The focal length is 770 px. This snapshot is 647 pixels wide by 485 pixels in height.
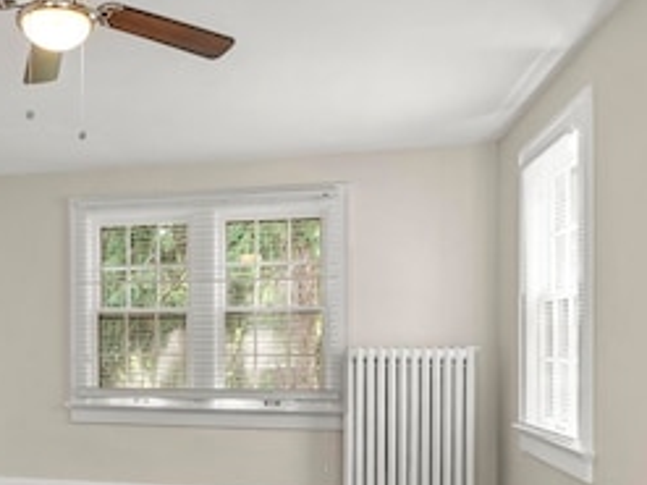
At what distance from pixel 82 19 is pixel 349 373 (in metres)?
3.28

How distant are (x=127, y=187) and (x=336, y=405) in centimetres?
213

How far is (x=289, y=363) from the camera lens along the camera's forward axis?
5.38 metres

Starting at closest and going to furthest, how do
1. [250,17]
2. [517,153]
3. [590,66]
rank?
[250,17] → [590,66] → [517,153]

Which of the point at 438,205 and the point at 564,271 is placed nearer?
the point at 564,271

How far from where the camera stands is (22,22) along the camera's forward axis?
2.35 metres

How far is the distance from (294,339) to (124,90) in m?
2.23

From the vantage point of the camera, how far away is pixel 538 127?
4516mm

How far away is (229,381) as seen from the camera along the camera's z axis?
536 cm

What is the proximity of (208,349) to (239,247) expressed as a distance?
0.76 meters

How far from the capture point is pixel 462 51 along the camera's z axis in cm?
378

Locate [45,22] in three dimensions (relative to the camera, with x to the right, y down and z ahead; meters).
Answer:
(-0.86, -0.68, 2.34)

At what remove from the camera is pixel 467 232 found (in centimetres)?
547

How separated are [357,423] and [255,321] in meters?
0.99

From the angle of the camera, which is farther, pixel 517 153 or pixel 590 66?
pixel 517 153

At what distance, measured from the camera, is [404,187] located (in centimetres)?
551

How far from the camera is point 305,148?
5292mm

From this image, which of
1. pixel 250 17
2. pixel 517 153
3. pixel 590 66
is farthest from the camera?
pixel 517 153

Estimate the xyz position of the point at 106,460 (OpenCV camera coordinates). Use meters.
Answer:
(-1.56, 1.57, 5.28)

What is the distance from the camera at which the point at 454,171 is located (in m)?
5.52

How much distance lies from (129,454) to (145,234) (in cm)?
161

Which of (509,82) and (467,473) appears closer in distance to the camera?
(509,82)

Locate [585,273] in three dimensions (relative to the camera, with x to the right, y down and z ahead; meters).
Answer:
(1.05, 0.16, 3.63)
